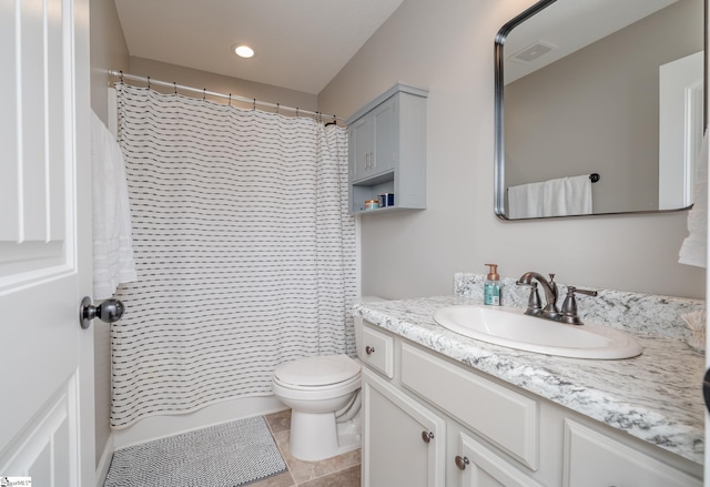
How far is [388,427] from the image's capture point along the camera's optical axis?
107 centimetres

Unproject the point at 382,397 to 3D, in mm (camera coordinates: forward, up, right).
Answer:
(1097, -531, 94)

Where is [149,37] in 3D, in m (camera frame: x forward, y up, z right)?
(2.19, 1.42, -1.41)

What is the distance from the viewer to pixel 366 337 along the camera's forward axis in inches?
46.0

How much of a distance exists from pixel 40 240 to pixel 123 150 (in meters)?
1.52

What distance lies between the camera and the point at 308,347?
2168 millimetres

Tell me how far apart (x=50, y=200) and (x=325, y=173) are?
175cm

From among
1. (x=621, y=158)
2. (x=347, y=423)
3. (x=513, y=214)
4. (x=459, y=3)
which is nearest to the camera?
(x=621, y=158)

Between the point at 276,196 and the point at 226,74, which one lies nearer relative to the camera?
the point at 276,196

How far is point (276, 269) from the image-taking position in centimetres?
210

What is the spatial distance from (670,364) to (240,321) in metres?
1.94

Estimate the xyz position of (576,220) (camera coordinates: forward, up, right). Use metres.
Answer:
(1.04, 0.08, 0.72)

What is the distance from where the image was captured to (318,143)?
2.21 meters

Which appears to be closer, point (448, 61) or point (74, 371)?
point (74, 371)

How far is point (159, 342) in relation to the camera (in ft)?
5.94

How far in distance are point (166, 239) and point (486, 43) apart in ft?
6.17

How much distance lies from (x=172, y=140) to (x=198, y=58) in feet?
3.42

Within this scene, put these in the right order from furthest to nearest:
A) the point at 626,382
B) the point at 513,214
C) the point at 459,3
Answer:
the point at 459,3 → the point at 513,214 → the point at 626,382

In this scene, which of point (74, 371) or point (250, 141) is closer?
point (74, 371)

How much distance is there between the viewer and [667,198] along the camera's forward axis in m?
0.85

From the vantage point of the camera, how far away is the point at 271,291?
2.08 m

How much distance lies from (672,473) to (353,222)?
6.51ft

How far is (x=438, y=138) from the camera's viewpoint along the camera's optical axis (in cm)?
159
